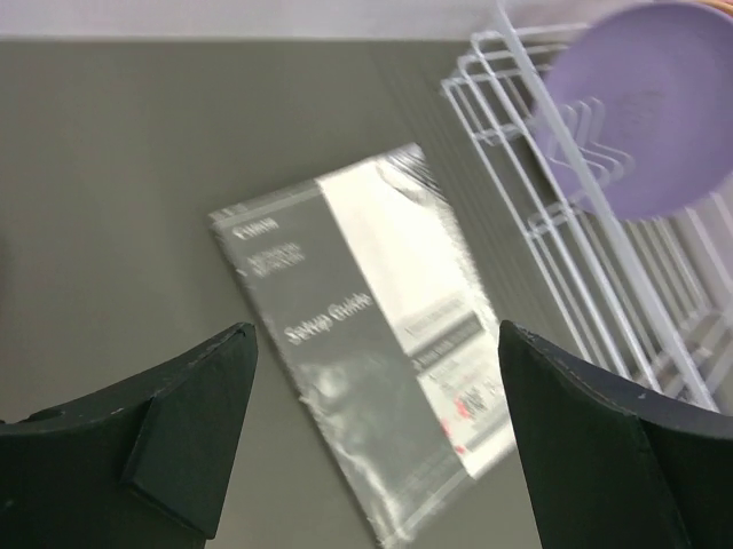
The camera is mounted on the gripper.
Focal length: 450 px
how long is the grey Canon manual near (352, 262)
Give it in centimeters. Approx. 26.0 centimeters.
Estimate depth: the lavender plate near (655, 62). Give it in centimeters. Approx. 42.7 centimeters.
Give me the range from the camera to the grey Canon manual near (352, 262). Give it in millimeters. Approx. 342 millimeters.
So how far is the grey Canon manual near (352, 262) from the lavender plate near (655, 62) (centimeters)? Approx. 36.0 centimeters.
